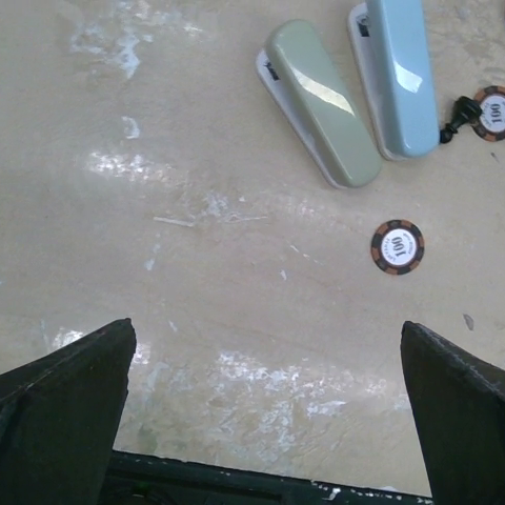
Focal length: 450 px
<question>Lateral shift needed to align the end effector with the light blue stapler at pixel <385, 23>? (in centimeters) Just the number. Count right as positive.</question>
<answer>6.2</answer>
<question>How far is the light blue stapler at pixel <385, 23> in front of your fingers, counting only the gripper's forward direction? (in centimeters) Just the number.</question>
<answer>19.0</answer>
